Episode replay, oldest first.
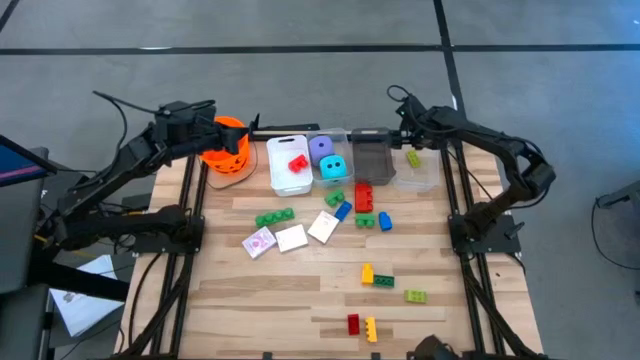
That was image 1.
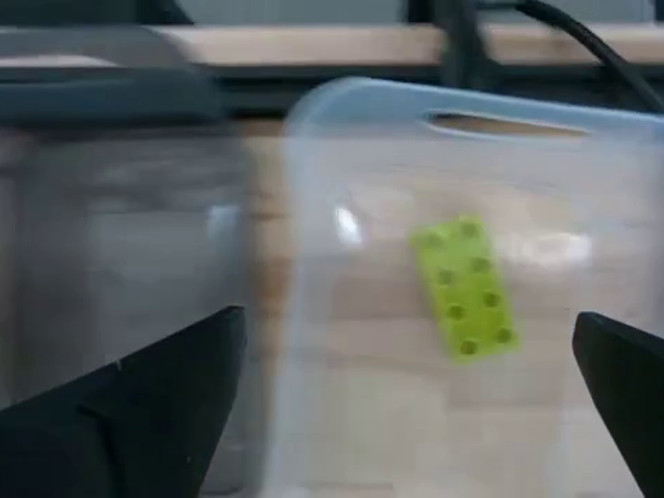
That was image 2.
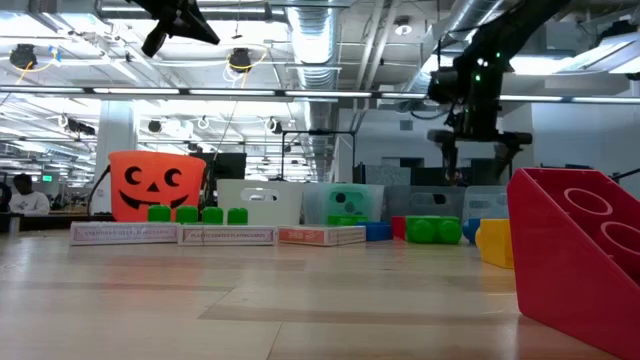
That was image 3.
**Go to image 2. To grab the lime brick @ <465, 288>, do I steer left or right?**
Right, as far as I can tell.

